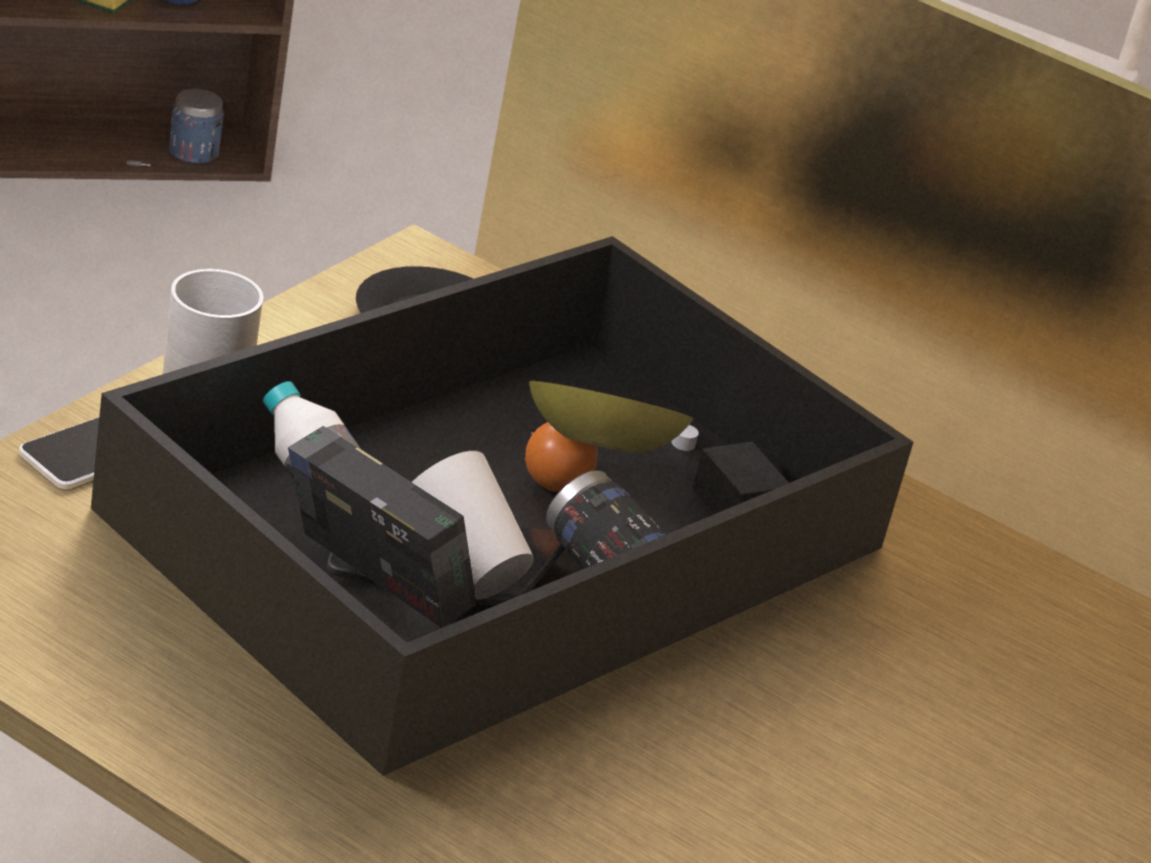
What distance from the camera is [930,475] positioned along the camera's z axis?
2.696 meters

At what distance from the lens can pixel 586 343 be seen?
2608mm

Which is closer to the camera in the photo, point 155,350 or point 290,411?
point 290,411

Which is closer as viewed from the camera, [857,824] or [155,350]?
[857,824]

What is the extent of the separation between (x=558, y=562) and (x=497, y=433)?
0.198 m

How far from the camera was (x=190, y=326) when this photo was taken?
7.696 feet

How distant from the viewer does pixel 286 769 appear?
2015 mm

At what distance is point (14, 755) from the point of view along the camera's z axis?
294.7cm

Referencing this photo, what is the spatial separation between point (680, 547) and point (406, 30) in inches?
106.42

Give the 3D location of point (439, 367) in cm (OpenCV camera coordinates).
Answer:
(-12.8, -6.0, 246.3)

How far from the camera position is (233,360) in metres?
2.259

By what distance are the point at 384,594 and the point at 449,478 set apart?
13.8cm

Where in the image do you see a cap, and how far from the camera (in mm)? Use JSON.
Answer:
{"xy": [686, 439], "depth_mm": 2476}

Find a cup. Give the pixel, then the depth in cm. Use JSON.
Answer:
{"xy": [481, 519], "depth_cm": 213.1}

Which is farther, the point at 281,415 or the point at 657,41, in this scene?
the point at 657,41

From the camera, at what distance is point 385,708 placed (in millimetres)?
2001

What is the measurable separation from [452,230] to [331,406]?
5.806ft

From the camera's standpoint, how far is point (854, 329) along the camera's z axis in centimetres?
268.1

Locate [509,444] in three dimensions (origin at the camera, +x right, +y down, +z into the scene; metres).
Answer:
(-0.061, 0.012, 2.439)
